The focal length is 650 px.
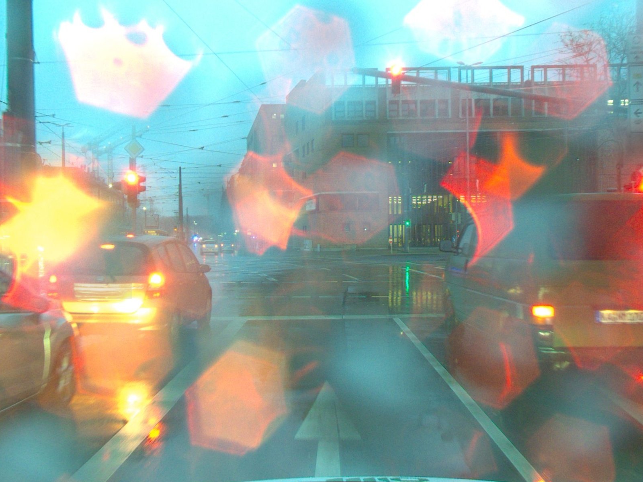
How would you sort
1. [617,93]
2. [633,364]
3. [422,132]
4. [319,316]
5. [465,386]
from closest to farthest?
[633,364] → [465,386] → [319,316] → [617,93] → [422,132]

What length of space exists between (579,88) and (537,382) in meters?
17.8

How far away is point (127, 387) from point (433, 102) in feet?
234

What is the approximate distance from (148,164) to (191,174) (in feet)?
4.03

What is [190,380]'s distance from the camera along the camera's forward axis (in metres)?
7.02

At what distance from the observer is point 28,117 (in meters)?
11.5

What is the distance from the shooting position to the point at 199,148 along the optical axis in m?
19.2

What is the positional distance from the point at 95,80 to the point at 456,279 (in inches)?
587

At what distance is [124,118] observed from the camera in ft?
61.1

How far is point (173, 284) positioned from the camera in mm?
8425

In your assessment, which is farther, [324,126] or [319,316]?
[324,126]

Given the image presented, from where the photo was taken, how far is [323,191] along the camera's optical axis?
75.4 m

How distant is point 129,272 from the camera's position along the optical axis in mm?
8346

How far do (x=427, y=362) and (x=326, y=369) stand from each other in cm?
125

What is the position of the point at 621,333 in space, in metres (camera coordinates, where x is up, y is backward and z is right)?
(-0.82, -5.98, 2.81)

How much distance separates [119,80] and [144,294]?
38.8 ft

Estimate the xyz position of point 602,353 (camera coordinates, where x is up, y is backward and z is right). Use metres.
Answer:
(-0.99, -5.94, 2.60)

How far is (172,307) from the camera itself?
8.45 meters

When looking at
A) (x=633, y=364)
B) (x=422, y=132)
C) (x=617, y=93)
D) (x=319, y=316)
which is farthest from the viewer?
(x=422, y=132)

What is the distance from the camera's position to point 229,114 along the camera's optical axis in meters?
19.3

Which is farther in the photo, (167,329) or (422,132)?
(422,132)

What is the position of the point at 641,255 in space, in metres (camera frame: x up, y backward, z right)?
(-0.13, -6.07, 3.04)

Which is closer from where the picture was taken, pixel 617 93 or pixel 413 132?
pixel 617 93
